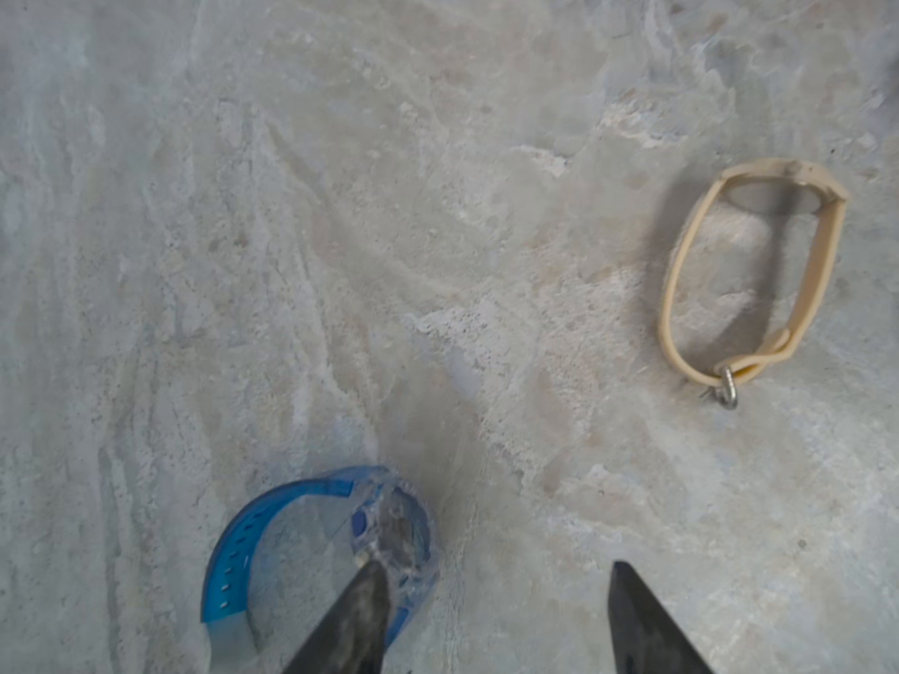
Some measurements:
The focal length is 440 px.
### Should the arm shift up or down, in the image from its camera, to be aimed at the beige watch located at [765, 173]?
up

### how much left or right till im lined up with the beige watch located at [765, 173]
8.6 cm to the right

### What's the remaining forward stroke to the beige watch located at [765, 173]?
8.6 cm

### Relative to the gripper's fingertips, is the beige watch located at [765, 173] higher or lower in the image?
higher

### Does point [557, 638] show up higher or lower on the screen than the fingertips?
lower

